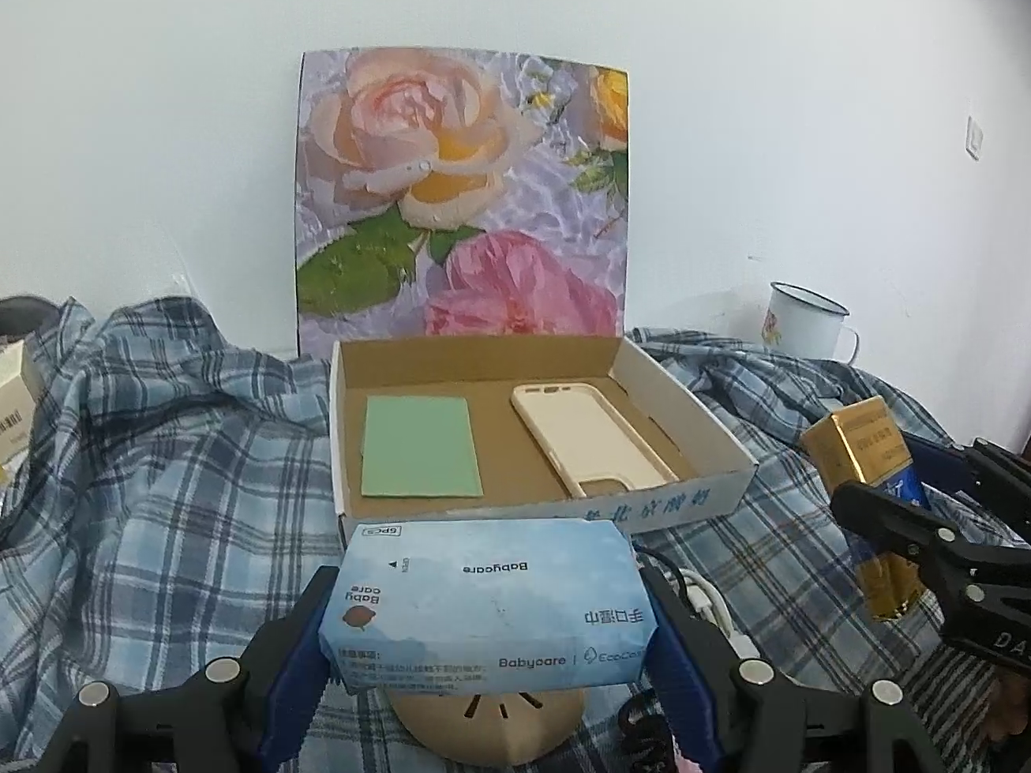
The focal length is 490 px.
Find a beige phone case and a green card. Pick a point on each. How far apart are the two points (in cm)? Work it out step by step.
Beige phone case: at (575, 424), depth: about 34.2 cm
Green card: at (417, 442), depth: about 29.9 cm
Difference across the image: about 10.6 cm
Depth difference = 34.2 - 29.9 = 4.3 cm
Total distance = sqrt(difference across the image^2 + depth difference^2) = sqrt(10.6^2 + 4.3^2) = 11.4 cm
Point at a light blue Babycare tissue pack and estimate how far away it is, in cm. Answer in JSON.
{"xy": [478, 606], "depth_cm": 9.7}
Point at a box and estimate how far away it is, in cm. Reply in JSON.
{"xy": [618, 374], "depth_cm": 40.1}
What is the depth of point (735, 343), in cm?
46.1
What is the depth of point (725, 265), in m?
0.518
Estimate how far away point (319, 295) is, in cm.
37.1
